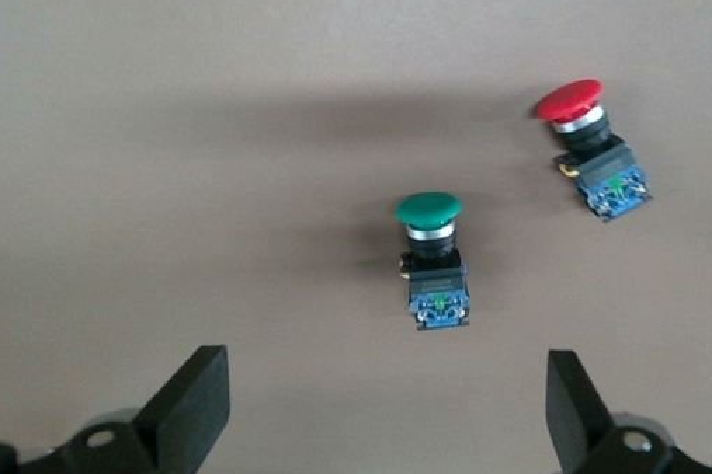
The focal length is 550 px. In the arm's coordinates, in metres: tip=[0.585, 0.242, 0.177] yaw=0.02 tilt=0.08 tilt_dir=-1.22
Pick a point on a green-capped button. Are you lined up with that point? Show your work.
Green-capped button: at (427, 212)
Spot straight below the gripper: (400, 215)
Gap right in the picture ~ 0.016 m
Gap up in the picture ~ 0.002 m
Picture right, in the arm's axes = (cos(yaw), sin(yaw)) = (cos(0.02), sin(0.02)) = (1.000, 0.020)
Picture up, in the arm's axes = (-sin(yaw), cos(yaw)) = (-0.020, 1.000)
Move = gap right * picture right + gap up * picture up = 0.016 * (1.000, 0.020) + 0.002 * (-0.020, 1.000) = (0.016, 0.002) m
Goal = tip + move = (0.585, 0.242) + (0.016, 0.002) = (0.601, 0.244) m
Distance to move = sqrt(0.016**2 + 0.002**2) = 0.016 m
Lined up (within 0.02 m)? 0.016 < 0.02, so yes
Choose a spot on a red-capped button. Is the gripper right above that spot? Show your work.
Red-capped button: at (570, 101)
Spot straight below the gripper: (400, 215)
Gap right in the picture ~ 0.096 m
Gap up in the picture ~ 0.066 m
Picture right, in the arm's axes = (cos(yaw), sin(yaw)) = (cos(0.02), sin(0.02)) = (1.000, 0.020)
Picture up, in the arm's axes = (-sin(yaw), cos(yaw)) = (-0.020, 1.000)
Move = gap right * picture right + gap up * picture up = 0.096 * (1.000, 0.020) + 0.066 * (-0.020, 1.000) = (0.095, 0.068) m
Goal = tip + move = (0.585, 0.242) + (0.095, 0.068) = (0.680, 0.310) m
Distance to move = sqrt(0.095**2 + 0.068**2) = 0.117 m
Lined up (within 0.02 m)? 0.117 >= 0.02, so no
